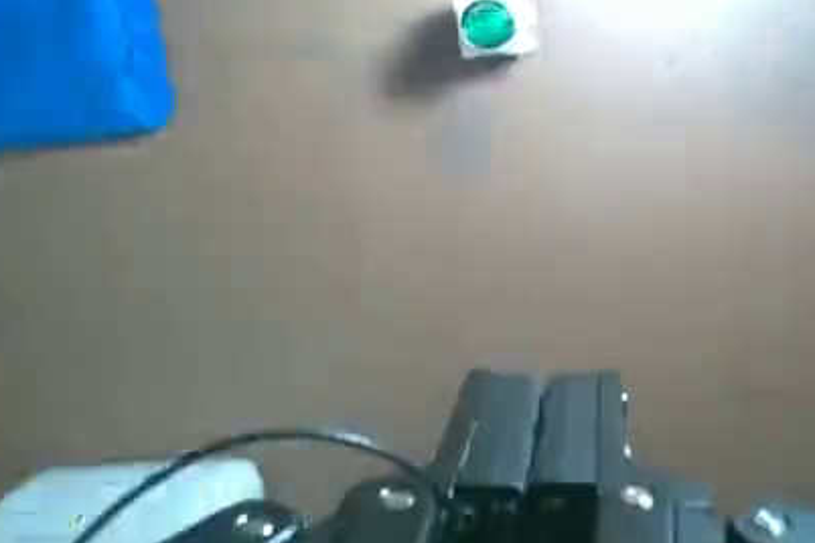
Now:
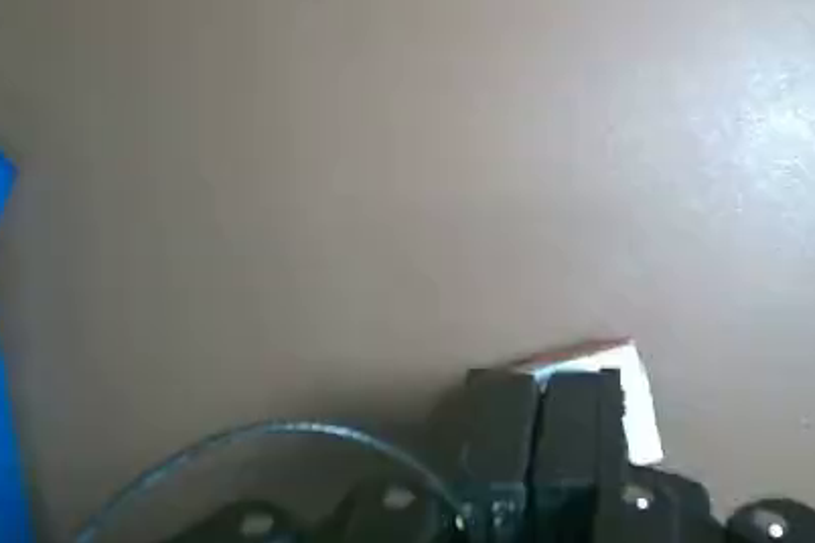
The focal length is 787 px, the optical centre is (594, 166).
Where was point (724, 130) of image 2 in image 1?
out of view
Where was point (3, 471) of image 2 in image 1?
[146, 24]
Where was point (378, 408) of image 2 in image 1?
[373, 17]
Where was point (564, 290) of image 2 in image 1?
out of view
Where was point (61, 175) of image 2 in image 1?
out of view
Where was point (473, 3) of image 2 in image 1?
out of view
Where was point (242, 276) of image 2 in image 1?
out of view
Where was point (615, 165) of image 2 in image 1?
out of view
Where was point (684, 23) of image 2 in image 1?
out of view
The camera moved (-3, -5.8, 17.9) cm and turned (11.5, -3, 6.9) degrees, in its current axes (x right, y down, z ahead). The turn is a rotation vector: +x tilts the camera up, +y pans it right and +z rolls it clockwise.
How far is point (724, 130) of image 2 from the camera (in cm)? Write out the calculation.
Match in image 1: out of view, so can't triangulate
Estimated depth ≈ 24.9 cm
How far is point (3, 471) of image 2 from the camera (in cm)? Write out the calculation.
Match in image 1: (146, 24)
Lens distortion: small
With the camera's turn undone = (146, 24) rotated by (-11.5, 3, -6.9) degrees = (199, 235)
Disparity in y = 235 - 471 = -236 px
Pixels from centre = 235 - 166 = 69 px
Depth = (focal length * move down - pixels from centre * move ahead) / disparity = (787 * (-5.8) - 69 * 17.9) / (-236) = (-4564.6 - 1235.1) / (-236) = -5799.7 / (-236) = 24.6 cm
